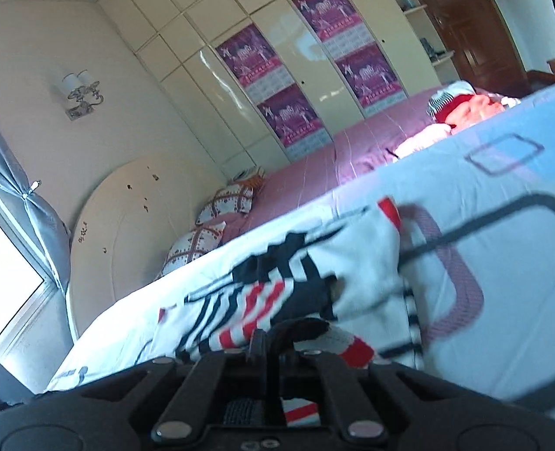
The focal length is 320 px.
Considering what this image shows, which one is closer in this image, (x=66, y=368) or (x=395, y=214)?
(x=395, y=214)

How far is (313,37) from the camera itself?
7.409 ft

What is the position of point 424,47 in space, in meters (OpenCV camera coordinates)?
(1.281, -1.608, 2.357)

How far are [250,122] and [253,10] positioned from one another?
97.1 centimetres

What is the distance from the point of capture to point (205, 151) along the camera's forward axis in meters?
2.774

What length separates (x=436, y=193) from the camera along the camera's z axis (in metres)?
0.426

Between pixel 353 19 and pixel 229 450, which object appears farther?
pixel 353 19

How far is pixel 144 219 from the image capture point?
1704mm

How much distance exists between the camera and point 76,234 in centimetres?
126.7

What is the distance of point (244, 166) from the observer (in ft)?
9.349

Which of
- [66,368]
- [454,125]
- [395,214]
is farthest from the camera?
[454,125]

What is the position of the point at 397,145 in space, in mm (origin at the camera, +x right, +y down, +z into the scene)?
(507, -352, 1298)

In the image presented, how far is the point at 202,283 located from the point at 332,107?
225.3 centimetres

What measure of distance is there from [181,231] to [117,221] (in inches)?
18.84

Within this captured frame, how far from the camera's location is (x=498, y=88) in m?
2.497

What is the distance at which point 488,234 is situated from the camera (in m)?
0.301

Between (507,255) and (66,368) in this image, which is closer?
(507,255)

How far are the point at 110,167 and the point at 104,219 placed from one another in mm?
430

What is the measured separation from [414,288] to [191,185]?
214.1cm

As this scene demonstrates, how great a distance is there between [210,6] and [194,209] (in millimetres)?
1691

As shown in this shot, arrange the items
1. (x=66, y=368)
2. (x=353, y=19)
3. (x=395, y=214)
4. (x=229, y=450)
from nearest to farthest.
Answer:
(x=229, y=450) < (x=395, y=214) < (x=66, y=368) < (x=353, y=19)

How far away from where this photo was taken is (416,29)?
7.725 ft

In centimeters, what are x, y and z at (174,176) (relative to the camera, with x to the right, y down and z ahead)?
(-69.5, -34.0, 212.1)
